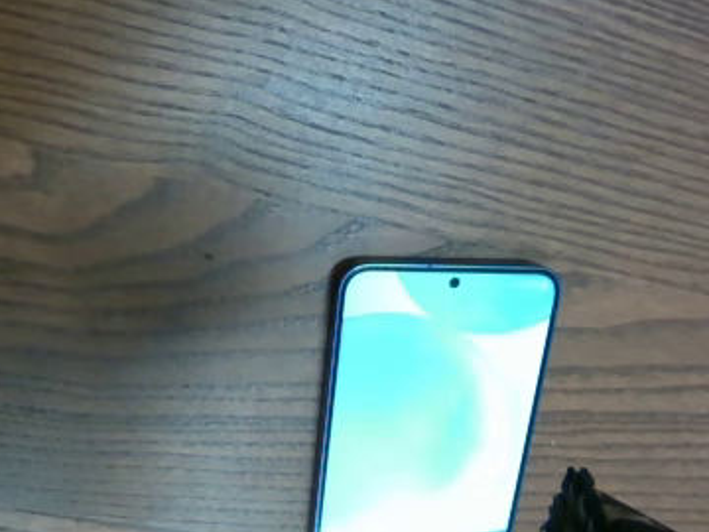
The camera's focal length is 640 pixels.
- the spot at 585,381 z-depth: 10 inches
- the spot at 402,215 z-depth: 8 inches
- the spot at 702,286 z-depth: 10 inches
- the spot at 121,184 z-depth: 7 inches
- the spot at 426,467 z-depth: 9 inches
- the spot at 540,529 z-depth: 10 inches
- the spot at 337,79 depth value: 8 inches
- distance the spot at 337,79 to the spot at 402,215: 2 inches
